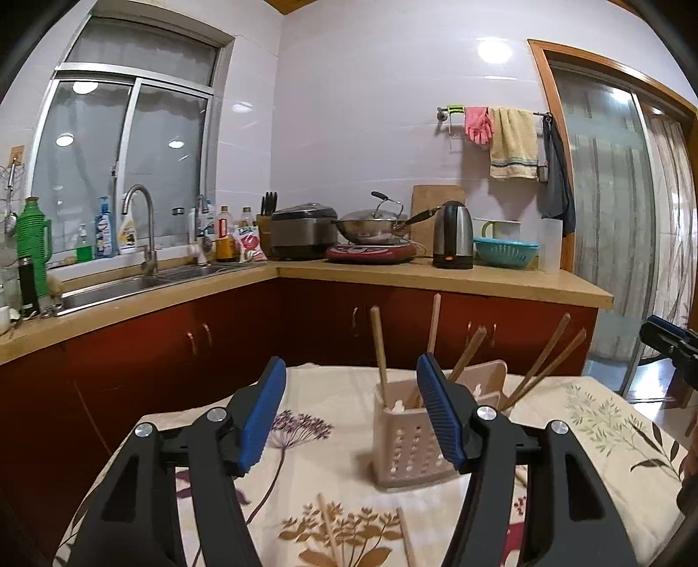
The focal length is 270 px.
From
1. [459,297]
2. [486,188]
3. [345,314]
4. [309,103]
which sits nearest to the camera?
[459,297]

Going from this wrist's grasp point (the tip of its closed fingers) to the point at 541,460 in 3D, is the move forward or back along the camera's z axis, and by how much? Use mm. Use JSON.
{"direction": "back", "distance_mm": 73}

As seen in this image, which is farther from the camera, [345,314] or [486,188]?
[486,188]

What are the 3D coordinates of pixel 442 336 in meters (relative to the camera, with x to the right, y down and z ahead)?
(0.266, 0.126, 0.745)

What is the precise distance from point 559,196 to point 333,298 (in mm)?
1034

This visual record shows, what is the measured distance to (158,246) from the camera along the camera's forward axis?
1.07 m

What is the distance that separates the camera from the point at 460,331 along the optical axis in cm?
71.7

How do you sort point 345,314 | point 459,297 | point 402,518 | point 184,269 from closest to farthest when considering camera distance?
point 402,518
point 459,297
point 345,314
point 184,269

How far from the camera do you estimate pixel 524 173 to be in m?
0.88

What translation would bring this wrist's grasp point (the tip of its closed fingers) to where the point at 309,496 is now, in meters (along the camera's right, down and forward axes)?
(-0.052, 0.224, 0.136)

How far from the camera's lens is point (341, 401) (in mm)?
499

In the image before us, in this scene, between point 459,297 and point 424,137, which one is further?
point 424,137

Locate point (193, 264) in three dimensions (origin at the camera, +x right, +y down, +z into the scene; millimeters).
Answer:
(-755, -136, 1125)

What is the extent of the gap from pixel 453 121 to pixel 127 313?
1449 millimetres

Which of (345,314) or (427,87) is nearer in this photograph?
(345,314)

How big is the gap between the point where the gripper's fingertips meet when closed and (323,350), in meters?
0.85

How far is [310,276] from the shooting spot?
0.90 metres

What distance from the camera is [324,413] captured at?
45.8cm

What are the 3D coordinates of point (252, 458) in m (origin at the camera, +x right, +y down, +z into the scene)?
(-0.032, 0.053, 0.070)

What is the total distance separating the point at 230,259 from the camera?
1.16 m

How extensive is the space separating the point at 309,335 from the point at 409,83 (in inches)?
53.76

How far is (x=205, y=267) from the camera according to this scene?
1013 mm

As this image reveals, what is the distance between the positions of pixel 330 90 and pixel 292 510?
1828 millimetres

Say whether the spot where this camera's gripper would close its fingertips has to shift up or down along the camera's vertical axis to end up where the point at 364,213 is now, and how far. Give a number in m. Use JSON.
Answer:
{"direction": "up", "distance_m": 0.337}

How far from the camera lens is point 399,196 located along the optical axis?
49.82 inches

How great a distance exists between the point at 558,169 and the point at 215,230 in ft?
5.23

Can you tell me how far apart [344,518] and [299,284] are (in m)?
0.79
